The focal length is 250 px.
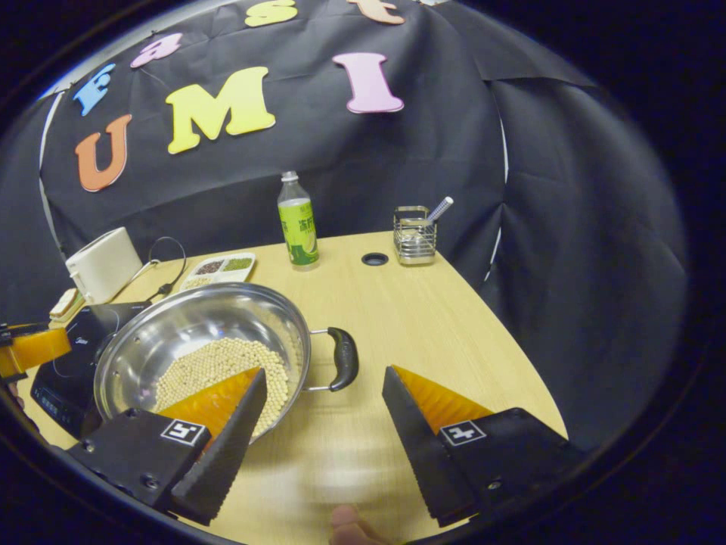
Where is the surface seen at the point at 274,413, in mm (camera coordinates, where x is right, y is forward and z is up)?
(-80, 187, -156)

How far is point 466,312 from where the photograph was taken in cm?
33.6

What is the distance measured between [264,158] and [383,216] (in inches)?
16.11

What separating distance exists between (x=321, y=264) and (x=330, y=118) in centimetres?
48.4

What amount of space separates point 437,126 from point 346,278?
63.2 centimetres

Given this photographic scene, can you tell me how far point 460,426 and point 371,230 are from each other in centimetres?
71.8

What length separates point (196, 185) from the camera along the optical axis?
1.829 feet

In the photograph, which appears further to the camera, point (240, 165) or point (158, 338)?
point (240, 165)

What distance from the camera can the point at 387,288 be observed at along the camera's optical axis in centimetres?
40.3

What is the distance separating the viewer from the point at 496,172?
0.724 metres

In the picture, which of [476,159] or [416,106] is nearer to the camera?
[416,106]

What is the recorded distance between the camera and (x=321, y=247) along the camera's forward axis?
1.860 feet

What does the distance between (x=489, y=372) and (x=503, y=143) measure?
88.2cm

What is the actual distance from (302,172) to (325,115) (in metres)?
0.211

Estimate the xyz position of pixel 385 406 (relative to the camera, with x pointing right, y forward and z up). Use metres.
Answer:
(0.028, 0.211, -0.152)

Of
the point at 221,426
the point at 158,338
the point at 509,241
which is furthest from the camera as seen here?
the point at 509,241

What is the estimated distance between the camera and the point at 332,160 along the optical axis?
622 millimetres

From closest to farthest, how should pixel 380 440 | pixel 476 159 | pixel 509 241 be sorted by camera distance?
pixel 380 440
pixel 476 159
pixel 509 241

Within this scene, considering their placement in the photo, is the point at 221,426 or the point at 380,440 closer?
the point at 221,426

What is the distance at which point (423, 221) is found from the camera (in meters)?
0.415

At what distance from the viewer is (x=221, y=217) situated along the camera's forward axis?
0.625 m

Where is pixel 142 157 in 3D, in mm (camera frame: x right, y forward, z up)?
(-679, 444, 442)

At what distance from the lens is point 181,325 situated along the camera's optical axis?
266 millimetres
